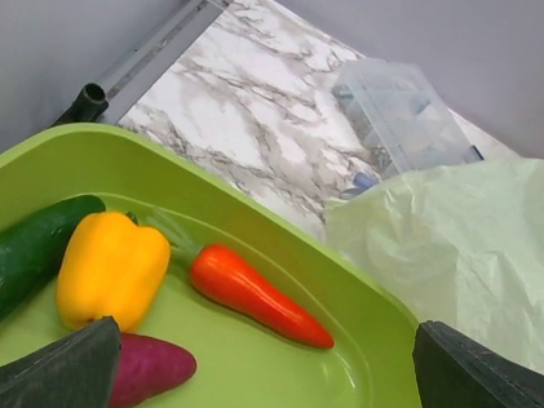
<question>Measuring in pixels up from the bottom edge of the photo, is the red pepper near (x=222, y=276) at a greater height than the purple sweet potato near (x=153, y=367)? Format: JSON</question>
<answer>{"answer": "yes"}</answer>
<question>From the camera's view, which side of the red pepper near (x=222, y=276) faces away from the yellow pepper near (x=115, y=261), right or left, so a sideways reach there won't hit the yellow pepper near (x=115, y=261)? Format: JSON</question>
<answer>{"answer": "right"}</answer>
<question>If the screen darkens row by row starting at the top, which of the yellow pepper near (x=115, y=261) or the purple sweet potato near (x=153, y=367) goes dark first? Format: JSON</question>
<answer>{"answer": "the yellow pepper"}</answer>
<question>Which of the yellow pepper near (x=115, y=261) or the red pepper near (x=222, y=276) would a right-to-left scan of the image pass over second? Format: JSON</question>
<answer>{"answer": "the yellow pepper"}</answer>
